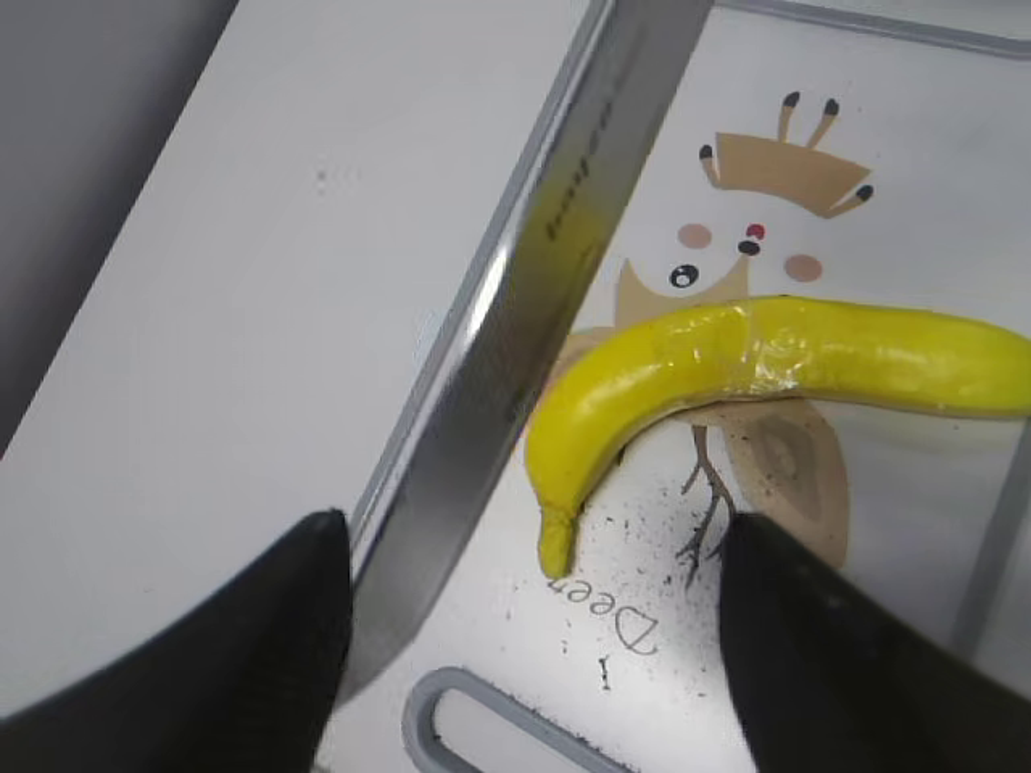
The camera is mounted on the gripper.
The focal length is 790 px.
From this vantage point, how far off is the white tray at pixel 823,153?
I'd estimate 31.1 cm.

